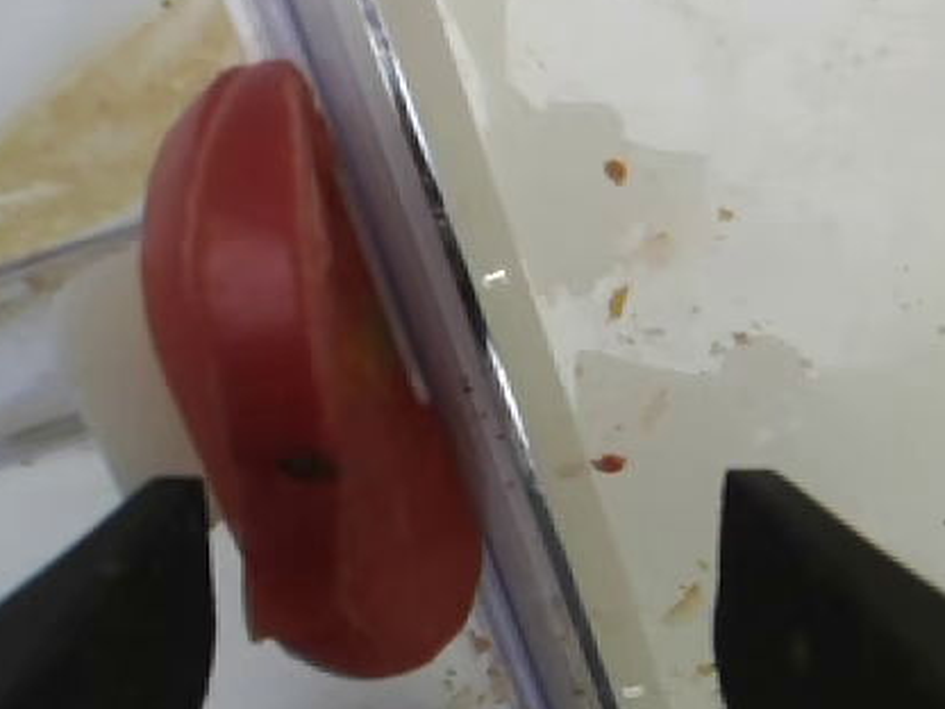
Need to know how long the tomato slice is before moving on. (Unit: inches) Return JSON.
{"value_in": 3.2}
